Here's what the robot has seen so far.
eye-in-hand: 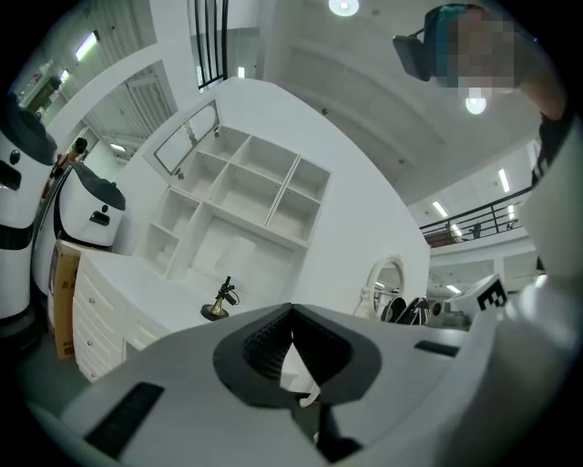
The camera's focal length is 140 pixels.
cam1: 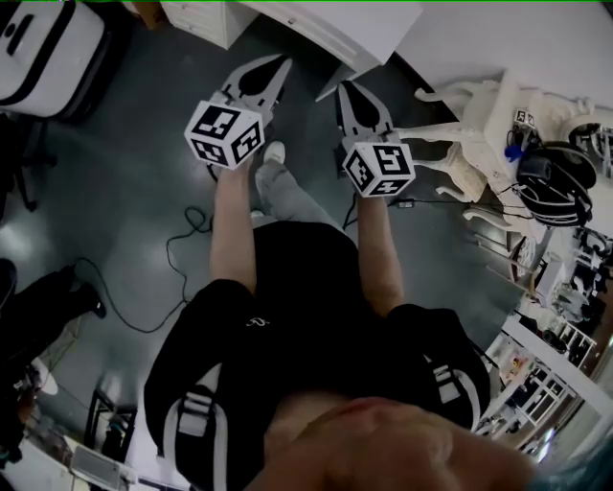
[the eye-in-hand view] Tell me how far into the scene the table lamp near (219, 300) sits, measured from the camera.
0.54 m

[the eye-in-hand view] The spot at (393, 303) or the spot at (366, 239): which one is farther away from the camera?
the spot at (366, 239)

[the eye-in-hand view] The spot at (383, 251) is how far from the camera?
1.24 m

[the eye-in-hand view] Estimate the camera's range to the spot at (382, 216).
1.35 m

